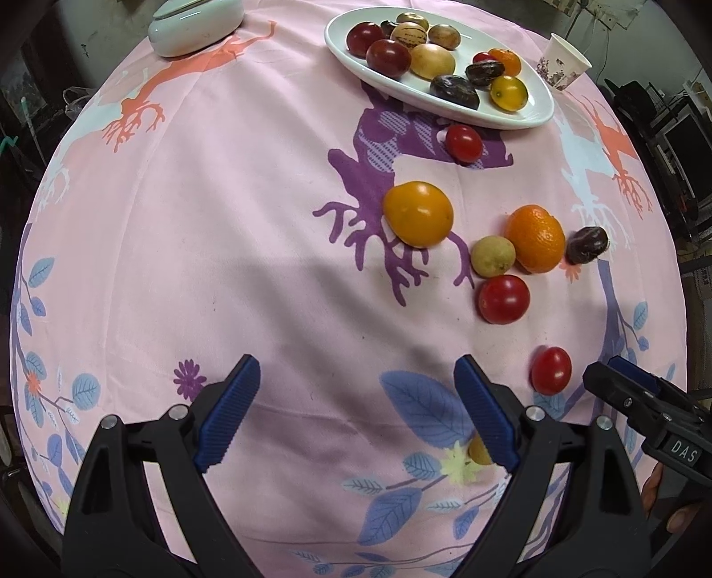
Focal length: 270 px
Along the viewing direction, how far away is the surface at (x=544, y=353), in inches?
6 inches.
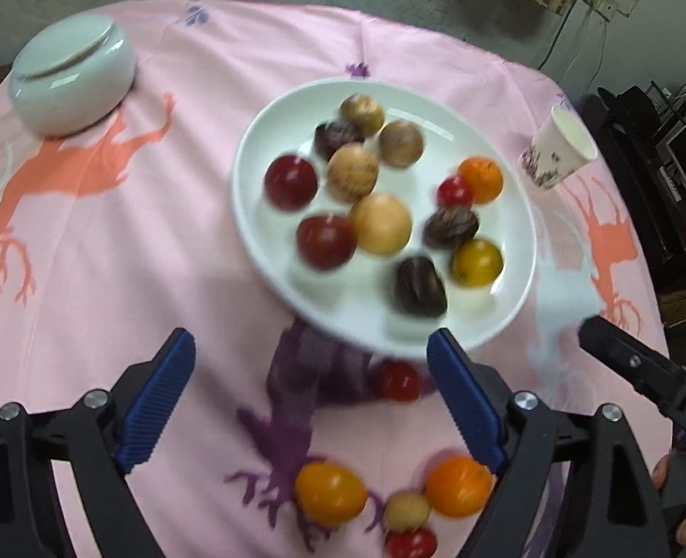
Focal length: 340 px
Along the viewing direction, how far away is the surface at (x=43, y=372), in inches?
6 inches.
